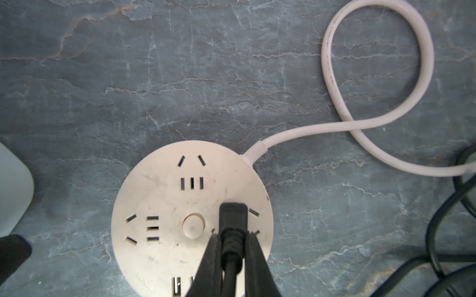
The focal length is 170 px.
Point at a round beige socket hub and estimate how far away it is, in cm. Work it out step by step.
Position in the image: (192, 175)
Opposite edges: (113, 248), (261, 181)
Apparent size = √((261 − 113)² + (248 − 181)²) = 162 px
Physical size ≈ 10.6 cm
Distance from the camera = focal length × physical size ÷ apparent size = 170 × 10.6 ÷ 162 = 11.1 cm
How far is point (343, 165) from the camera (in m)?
0.14
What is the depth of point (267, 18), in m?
0.15
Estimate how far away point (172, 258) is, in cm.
11.0
